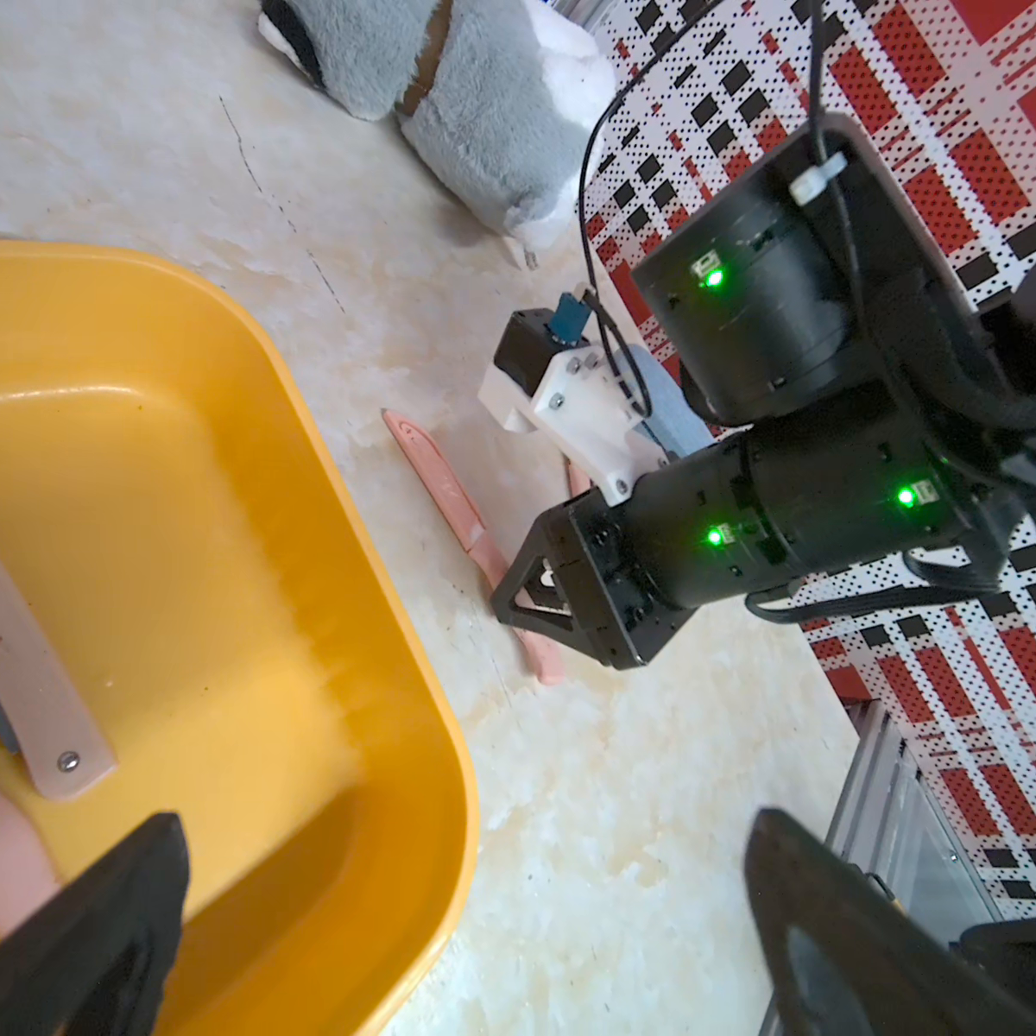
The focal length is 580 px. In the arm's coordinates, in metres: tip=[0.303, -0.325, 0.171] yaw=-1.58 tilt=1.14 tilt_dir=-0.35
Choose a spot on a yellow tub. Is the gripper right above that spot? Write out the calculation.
Yellow tub: pixel (48, 390)
Spot straight below the gripper: (199, 870)
Offset right in the image ≈ -0.094 m
Offset up in the image ≈ 0.151 m
Image right, in the arm's axes = (cos(yaw), sin(yaw)) = (cos(-1.58), sin(-1.58)) = (-0.009, -1.000)
Image up, in the arm's axes = (-sin(yaw), cos(yaw)) = (1.000, -0.009)
Move = offset right · image right + offset up · image up = -0.094 · (-0.009, -1.000) + 0.151 · (1.000, -0.009) = (0.152, 0.093) m
Target = tip + move = (0.303, -0.325) + (0.152, 0.093) = (0.455, -0.232) m
Distance to move = √(0.152² + 0.093²) = 0.178 m
Lined up (within 0.02 m)? 0.178 ≥ 0.02, so no
